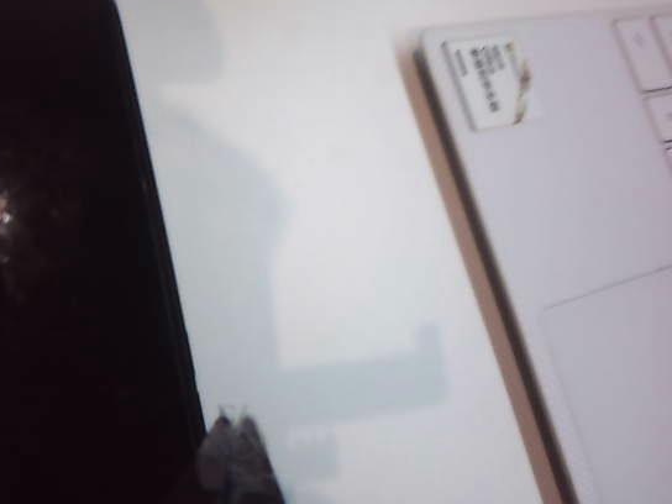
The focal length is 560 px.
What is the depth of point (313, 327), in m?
0.148
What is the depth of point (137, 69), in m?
0.152
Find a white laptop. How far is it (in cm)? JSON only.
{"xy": [573, 232], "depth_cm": 17.5}
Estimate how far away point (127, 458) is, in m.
0.119
